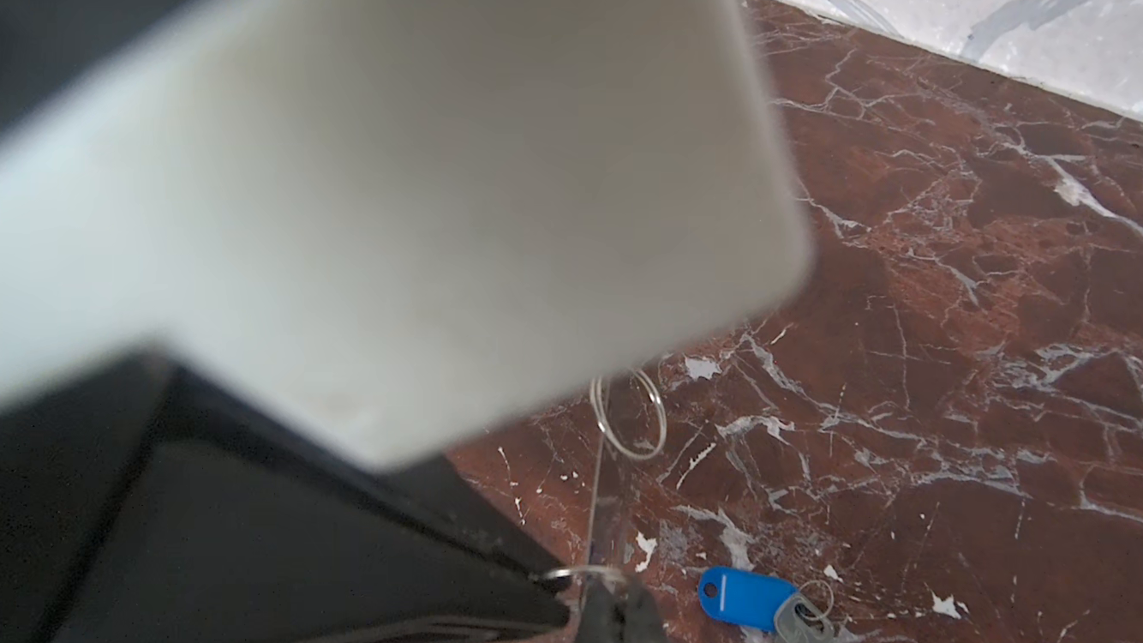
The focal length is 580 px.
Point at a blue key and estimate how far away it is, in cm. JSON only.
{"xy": [739, 598], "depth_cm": 27.0}
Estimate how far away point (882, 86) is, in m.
0.488
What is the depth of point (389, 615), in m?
0.079
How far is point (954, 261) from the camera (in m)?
0.376
